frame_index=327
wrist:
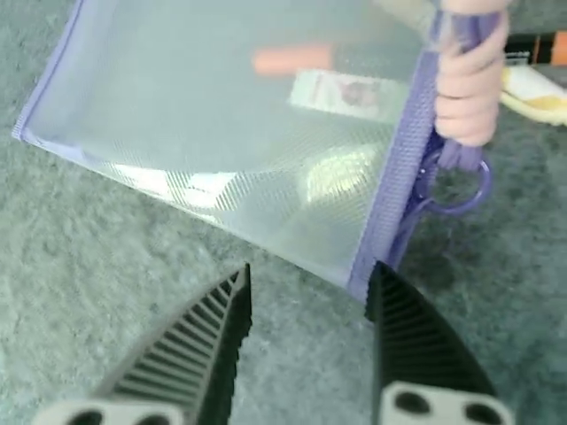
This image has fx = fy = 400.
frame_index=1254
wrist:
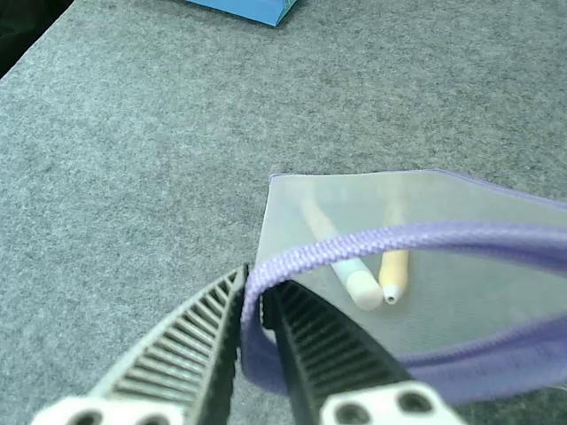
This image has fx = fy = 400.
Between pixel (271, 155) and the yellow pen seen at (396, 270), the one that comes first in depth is the yellow pen seen at (396, 270).
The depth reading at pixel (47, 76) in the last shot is 402 millimeters.
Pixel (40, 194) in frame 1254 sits 337 millimeters from the camera.
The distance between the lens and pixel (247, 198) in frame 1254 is 312 millimeters.
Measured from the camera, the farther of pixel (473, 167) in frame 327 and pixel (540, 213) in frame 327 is pixel (540, 213) in frame 327.
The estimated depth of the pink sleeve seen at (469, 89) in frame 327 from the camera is 105 millimeters.
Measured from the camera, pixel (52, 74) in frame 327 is 254 millimeters away.
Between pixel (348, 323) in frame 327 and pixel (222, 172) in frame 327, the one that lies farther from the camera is pixel (222, 172) in frame 327.
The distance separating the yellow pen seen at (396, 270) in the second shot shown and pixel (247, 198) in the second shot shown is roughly 125 millimeters.
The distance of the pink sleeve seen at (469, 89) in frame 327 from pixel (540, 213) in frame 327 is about 64 millimeters.
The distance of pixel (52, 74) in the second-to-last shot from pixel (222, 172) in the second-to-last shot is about 146 millimeters.
